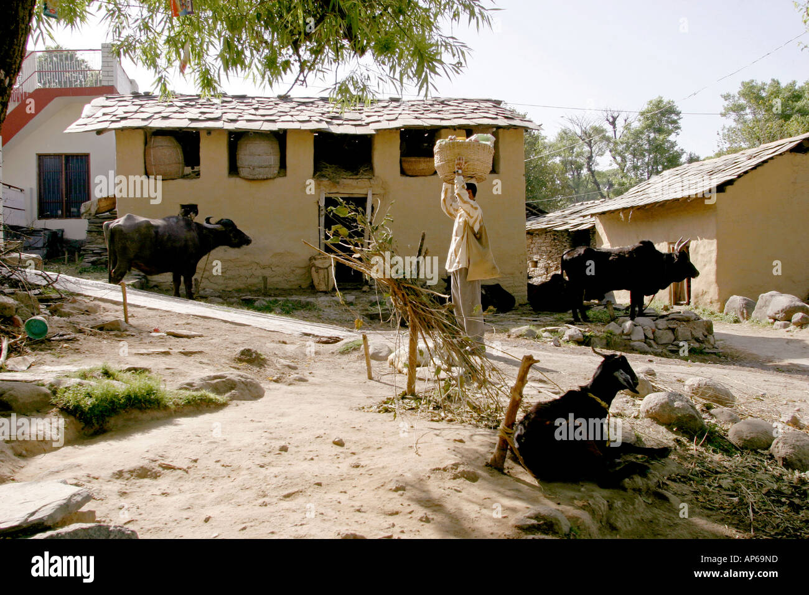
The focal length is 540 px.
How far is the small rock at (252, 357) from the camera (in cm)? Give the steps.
Endpoints: (236, 354), (266, 360)
True size ≈ 33.0 cm
Size in pixels = √((266 - 236)² + (360 - 354)²) = 31 px
Depth = focal length · true size / size in pixels = 540 · 33.0 / 31 = 574.8 cm
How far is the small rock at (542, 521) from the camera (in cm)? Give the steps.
Endpoints: (514, 522), (570, 527)
True size ≈ 29.3 cm
Size in pixels = √((570 - 514)² + (527 - 522)²) = 56 px
Depth = focal length · true size / size in pixels = 540 · 29.3 / 56 = 282.5 cm
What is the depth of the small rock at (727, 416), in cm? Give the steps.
Endpoints: (713, 408), (736, 423)
True size ≈ 25.2 cm
Size in pixels = √((736 - 713)² + (423 - 408)²) = 27 px
Depth = focal length · true size / size in pixels = 540 · 25.2 / 27 = 504.0 cm
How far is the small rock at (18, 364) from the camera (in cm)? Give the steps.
Endpoints: (5, 363), (32, 363)
True size ≈ 23.6 cm
Size in pixels = 32 - 5 = 27 px
Depth = focal length · true size / size in pixels = 540 · 23.6 / 27 = 472.0 cm
